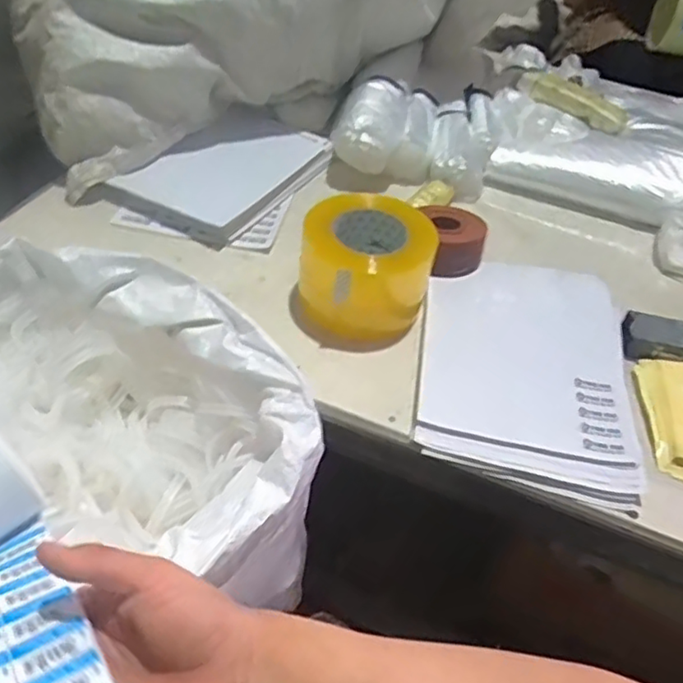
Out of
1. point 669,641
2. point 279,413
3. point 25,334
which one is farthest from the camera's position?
point 669,641

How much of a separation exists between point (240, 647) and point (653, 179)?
831mm

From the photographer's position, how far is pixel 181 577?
32.9 centimetres

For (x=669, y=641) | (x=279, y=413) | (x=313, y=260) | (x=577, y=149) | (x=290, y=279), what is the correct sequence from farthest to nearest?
(x=577, y=149) → (x=669, y=641) → (x=290, y=279) → (x=313, y=260) → (x=279, y=413)

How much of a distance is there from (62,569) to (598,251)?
0.818m

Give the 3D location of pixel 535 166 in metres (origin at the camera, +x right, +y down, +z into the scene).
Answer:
(0.278, -0.251, 0.900)

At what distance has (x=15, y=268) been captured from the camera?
0.533 m

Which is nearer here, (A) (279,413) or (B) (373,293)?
(A) (279,413)

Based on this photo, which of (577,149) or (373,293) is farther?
(577,149)

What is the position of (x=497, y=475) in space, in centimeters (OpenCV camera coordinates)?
(14.0, 12.0, 56.5)

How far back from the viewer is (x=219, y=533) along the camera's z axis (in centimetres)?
40.7

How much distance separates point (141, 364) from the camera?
1.786ft

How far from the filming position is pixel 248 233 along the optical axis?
77.9 centimetres

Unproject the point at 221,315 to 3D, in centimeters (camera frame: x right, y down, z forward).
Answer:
(-10.0, -2.2, 52.1)

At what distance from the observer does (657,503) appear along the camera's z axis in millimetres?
550

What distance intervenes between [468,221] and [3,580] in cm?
59.9

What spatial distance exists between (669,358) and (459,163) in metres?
0.384

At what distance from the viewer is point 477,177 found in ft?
2.887

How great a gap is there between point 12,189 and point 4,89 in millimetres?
211

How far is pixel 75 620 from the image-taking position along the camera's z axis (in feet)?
1.074

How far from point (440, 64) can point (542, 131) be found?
0.627 feet

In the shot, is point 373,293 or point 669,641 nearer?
point 373,293

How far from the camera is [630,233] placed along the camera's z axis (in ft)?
2.865
